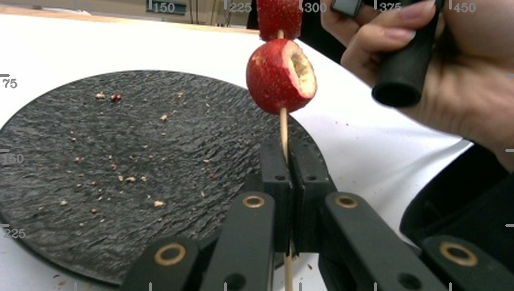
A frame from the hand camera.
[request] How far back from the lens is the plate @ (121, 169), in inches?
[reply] 6.5 in from the camera.
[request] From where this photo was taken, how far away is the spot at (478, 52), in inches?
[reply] I'd say 5.0 in.
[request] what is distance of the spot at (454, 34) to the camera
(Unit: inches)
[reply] Approximately 5.2 in.
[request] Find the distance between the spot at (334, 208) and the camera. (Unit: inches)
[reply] About 2.7 in from the camera.
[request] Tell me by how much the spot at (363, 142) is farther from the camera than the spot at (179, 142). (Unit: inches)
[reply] 3.8 in, approximately.
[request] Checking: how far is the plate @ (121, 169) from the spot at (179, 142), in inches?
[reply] Approximately 1.9 in.
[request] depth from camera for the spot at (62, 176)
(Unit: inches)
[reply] 5.6 in from the camera.
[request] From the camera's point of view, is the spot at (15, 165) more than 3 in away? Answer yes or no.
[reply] yes
